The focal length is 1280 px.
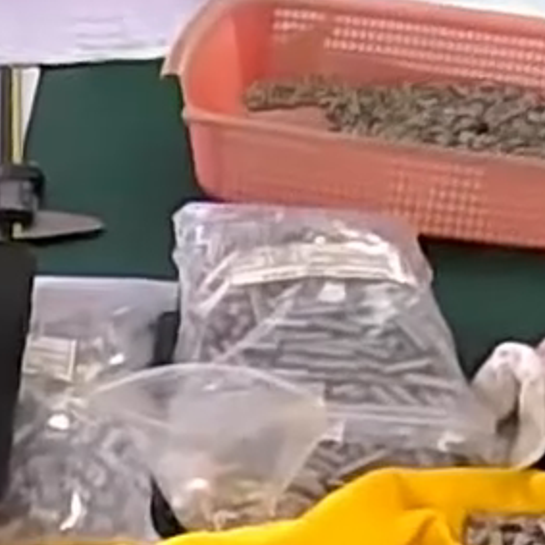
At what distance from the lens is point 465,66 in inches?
36.65

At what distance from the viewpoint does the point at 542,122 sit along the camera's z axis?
2.896ft

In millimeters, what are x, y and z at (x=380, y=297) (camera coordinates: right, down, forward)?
(52, 12, 631)

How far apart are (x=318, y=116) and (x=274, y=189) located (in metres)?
0.134

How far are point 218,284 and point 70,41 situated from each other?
1.373 ft

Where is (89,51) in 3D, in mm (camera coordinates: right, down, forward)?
(-138, -167, 956)

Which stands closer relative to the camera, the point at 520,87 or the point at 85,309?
the point at 85,309

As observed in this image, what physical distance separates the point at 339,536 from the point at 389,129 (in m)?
0.408

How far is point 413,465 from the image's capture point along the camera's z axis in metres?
0.598

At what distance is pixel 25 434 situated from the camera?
0.560 meters

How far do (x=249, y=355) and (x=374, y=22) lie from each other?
42.8 cm

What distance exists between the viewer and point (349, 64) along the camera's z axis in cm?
94.5

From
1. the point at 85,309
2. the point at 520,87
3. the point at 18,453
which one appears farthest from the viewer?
the point at 520,87

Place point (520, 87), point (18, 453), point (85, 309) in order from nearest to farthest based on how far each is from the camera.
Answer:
1. point (18, 453)
2. point (85, 309)
3. point (520, 87)

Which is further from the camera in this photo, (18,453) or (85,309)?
(85,309)

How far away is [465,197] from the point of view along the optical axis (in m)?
0.776

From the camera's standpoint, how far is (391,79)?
0.934m

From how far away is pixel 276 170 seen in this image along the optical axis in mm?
776

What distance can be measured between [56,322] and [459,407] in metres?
0.200

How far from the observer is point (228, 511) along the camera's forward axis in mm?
573

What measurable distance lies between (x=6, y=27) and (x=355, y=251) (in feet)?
1.494

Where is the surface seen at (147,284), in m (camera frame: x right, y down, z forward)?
(-0.067, 0.006, 0.686)
